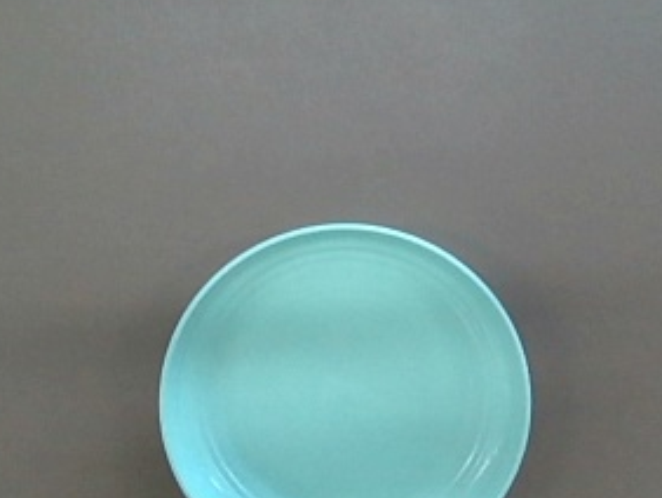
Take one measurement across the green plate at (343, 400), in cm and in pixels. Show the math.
Actual size ≈ 19.7 cm
Edges: (160, 402), (529, 402)
Apparent size = 529 - 160 = 369 px
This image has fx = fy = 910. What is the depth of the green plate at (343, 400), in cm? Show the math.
Depth = focal length × actual size / apparent size = 910 × 19.7 / 369 = 48.6 cm
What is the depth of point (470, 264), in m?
0.50
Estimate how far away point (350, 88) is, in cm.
48.1
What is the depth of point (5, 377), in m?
0.51
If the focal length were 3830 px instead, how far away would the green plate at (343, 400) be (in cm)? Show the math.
Depth = focal length × actual size / apparent size = 3830 × 19.7 / 369 = 204.5 cm
